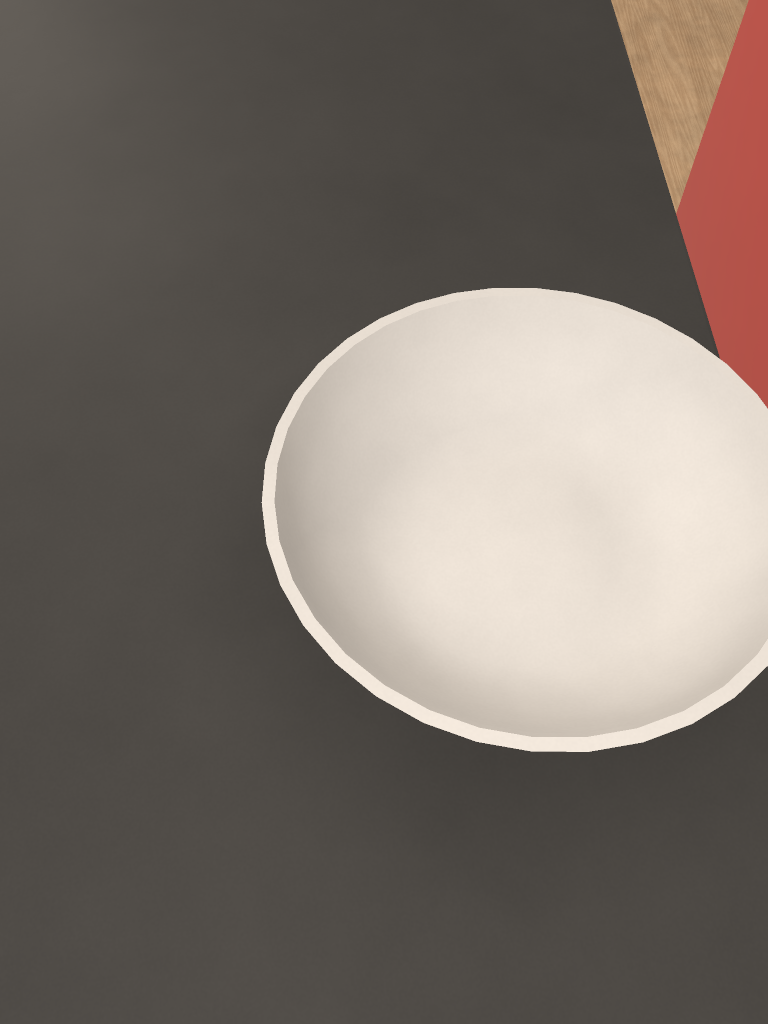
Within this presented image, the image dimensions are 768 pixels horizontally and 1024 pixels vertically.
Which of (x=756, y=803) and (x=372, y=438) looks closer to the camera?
(x=756, y=803)

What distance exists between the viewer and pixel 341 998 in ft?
0.61

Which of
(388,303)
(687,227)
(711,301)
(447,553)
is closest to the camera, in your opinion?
(447,553)

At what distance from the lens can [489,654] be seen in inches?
8.75

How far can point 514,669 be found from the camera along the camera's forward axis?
22.0 centimetres

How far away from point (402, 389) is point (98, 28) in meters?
0.24

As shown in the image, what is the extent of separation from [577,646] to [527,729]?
1.44 inches

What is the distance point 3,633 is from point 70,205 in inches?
6.49

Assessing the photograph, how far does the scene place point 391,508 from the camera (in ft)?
0.80

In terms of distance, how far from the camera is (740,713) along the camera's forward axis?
218mm

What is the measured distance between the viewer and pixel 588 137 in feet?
1.10

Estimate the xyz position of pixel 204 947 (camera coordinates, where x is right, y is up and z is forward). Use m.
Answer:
(-0.039, -0.094, 0.192)

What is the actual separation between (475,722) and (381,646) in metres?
0.03

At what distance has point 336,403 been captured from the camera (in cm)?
23.8

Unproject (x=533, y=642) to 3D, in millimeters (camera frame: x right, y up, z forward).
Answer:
(38, -33, 224)

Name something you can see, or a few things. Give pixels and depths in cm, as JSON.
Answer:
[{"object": "bowl", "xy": [527, 519], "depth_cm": 24.3}]

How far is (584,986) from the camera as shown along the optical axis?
0.19 meters
